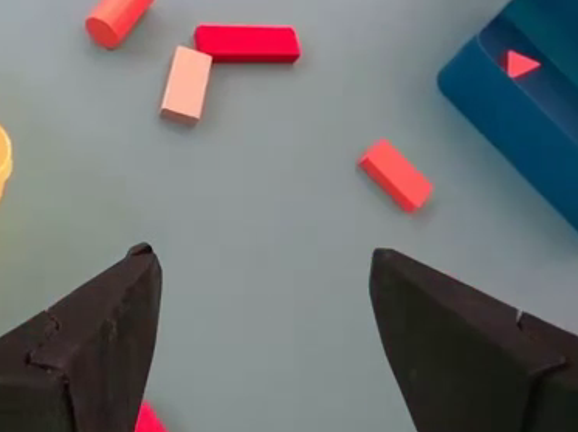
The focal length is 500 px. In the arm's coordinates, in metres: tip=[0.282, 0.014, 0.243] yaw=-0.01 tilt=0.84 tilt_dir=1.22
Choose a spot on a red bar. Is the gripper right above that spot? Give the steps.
Red bar: at (237, 44)
Where the gripper would land: (106, 362)
Error right in the image ≈ 0.080 m
Error up in the image ≈ 0.251 m
Image right, in the arm's axes = (cos(yaw), sin(yaw)) = (cos(-0.01), sin(-0.01)) = (1.000, -0.010)
Image up, in the arm's axes = (-sin(yaw), cos(yaw)) = (0.010, 1.000)
Move = error right * image right + error up * image up = 0.080 * (1.000, -0.010) + 0.251 * (0.010, 1.000) = (0.083, 0.250) m
Target = tip + move = (0.282, 0.014) + (0.083, 0.250) = (0.365, 0.264) m
Length of the move = sqrt(0.083^2 + 0.250^2) = 0.263 m
Lined up (within 0.02 m)? 0.263 >= 0.02, so no
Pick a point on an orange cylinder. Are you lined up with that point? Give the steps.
Orange cylinder: at (113, 19)
Where the gripper would land: (106, 362)
Error right in the image ≈ -0.022 m
Error up in the image ≈ 0.242 m
Image right, in the arm's axes = (cos(yaw), sin(yaw)) = (cos(-0.01), sin(-0.01)) = (1.000, -0.010)
Image up, in the arm's axes = (-sin(yaw), cos(yaw)) = (0.010, 1.000)
Move = error right * image right + error up * image up = -0.022 * (1.000, -0.010) + 0.242 * (0.010, 1.000) = (-0.020, 0.242) m
Target = tip + move = (0.282, 0.014) + (-0.020, 0.242) = (0.262, 0.256) m
Length of the move = sqrt((-0.020)^2 + 0.242^2) = 0.243 m
Lined up (within 0.02 m)? 0.243 >= 0.02, so no
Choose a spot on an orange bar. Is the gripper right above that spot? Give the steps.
Orange bar: at (182, 106)
Where the gripper would land: (106, 362)
Error right in the image ≈ 0.036 m
Error up in the image ≈ 0.183 m
Image right, in the arm's axes = (cos(yaw), sin(yaw)) = (cos(-0.01), sin(-0.01)) = (1.000, -0.010)
Image up, in the arm's axes = (-sin(yaw), cos(yaw)) = (0.010, 1.000)
Move = error right * image right + error up * image up = 0.036 * (1.000, -0.010) + 0.183 * (0.010, 1.000) = (0.038, 0.183) m
Target = tip + move = (0.282, 0.014) + (0.038, 0.183) = (0.320, 0.197) m
Length of the move = sqrt(0.038^2 + 0.183^2) = 0.187 m
Lined up (within 0.02 m)? 0.187 >= 0.02, so no
